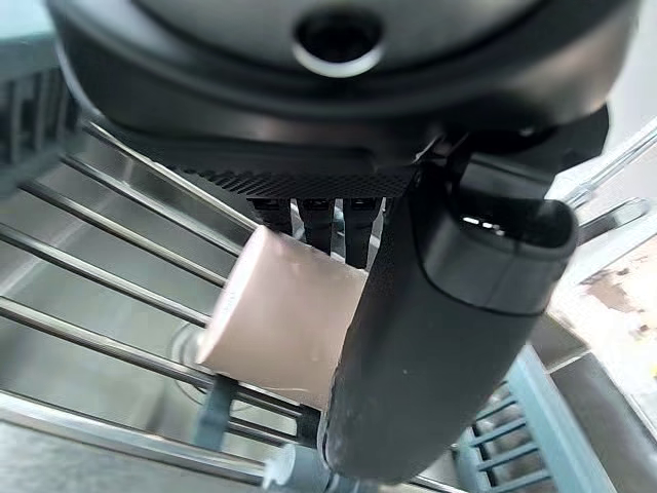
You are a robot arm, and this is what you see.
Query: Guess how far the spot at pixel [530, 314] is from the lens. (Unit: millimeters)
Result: approx. 67 millimeters
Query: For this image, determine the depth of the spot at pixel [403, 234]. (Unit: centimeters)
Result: approx. 7.3 centimeters
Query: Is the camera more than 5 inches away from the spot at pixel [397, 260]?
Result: no
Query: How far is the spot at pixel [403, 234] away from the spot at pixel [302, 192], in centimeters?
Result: approx. 3.3 centimeters
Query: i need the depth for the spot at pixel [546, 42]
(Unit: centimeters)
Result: approx. 4.3 centimeters
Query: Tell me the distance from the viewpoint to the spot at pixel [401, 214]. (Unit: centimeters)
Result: approx. 7.4 centimeters
